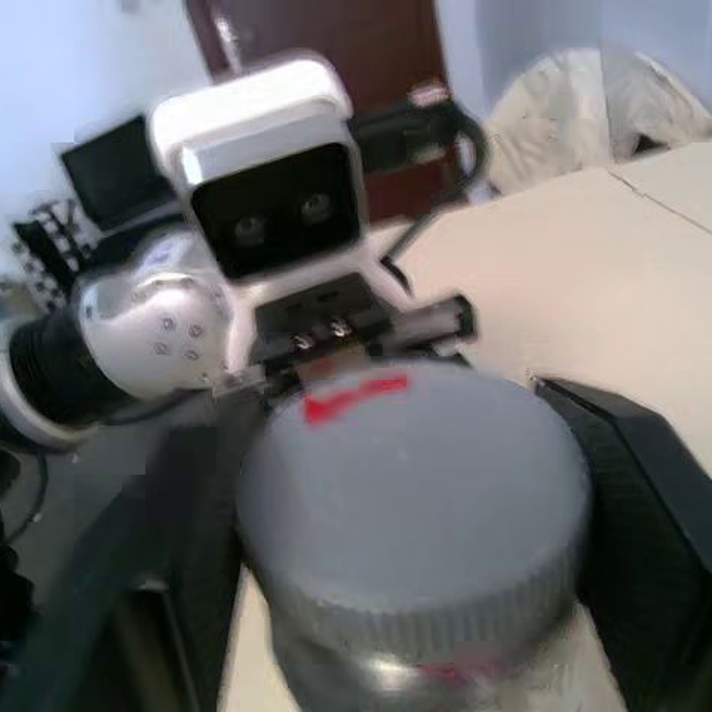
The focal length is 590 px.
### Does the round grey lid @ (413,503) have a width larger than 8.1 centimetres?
No.

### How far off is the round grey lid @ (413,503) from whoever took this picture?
Somewhere near 74 millimetres.

